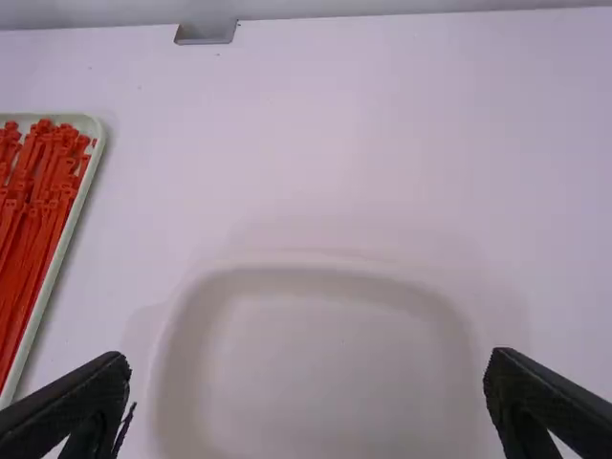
The side offset from the fingertips to the white dish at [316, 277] works out to 0.4 cm right.
From the wrist cam's viewpoint, getting the tool on the bracket means going up.
The along-axis distance from the fingertips to the bracket works out to 37.6 cm.
The gripper's remaining advance to be level with the tray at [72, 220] is 20.8 cm.
The tray is positioned to the gripper's left.
